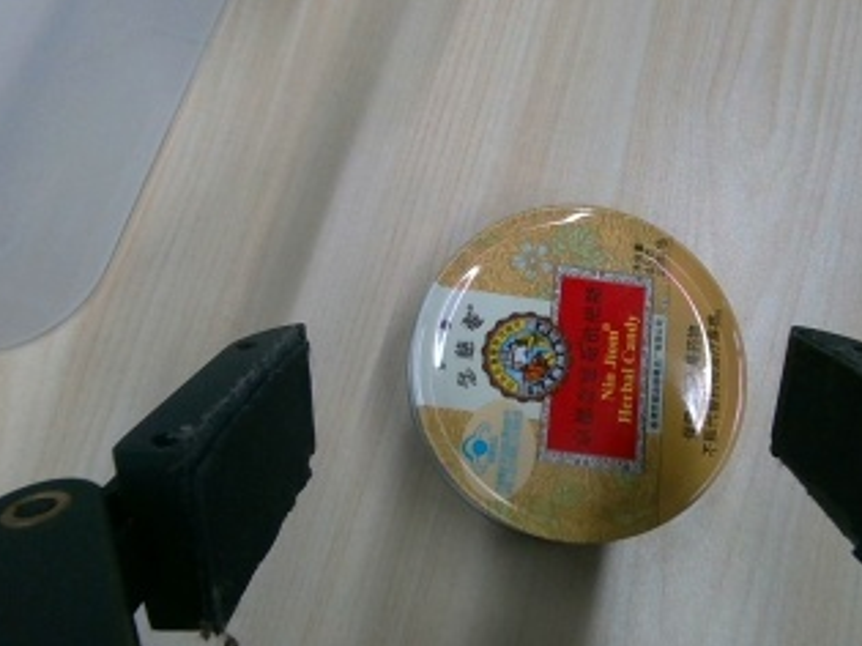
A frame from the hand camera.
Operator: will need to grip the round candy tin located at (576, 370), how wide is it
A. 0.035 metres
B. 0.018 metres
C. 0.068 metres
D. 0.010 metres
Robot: C
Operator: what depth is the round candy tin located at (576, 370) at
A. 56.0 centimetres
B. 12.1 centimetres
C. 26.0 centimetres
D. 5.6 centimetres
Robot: B
